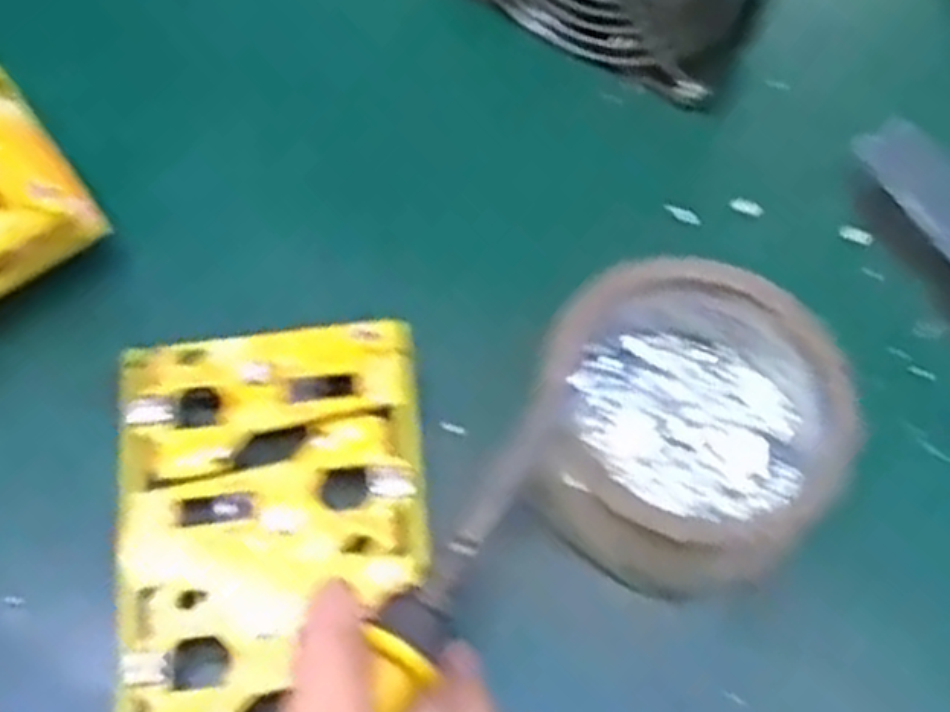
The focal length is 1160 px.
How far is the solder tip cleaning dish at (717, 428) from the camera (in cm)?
32.9
